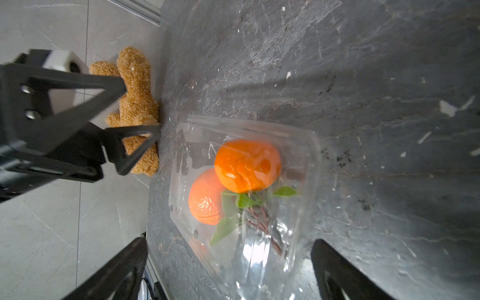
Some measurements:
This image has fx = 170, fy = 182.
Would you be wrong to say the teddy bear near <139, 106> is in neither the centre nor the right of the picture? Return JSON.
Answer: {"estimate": "no"}
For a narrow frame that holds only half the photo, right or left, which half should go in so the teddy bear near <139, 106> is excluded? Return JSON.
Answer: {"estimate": "right"}
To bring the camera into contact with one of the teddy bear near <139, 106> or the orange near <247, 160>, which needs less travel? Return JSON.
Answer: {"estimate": "the orange"}
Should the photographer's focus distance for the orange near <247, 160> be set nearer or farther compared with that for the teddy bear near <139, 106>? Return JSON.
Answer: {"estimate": "nearer"}
